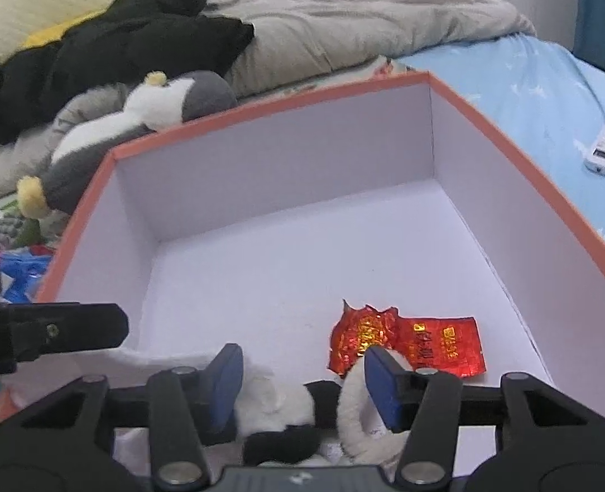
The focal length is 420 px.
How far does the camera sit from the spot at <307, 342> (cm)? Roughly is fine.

30 cm.

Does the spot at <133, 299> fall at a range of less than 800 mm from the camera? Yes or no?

Yes.

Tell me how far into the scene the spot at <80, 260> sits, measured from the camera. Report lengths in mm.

266 mm.

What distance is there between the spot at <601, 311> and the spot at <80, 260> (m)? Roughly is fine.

0.32 m.

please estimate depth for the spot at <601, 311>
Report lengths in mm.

160 mm.

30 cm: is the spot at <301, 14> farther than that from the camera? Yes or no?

Yes.

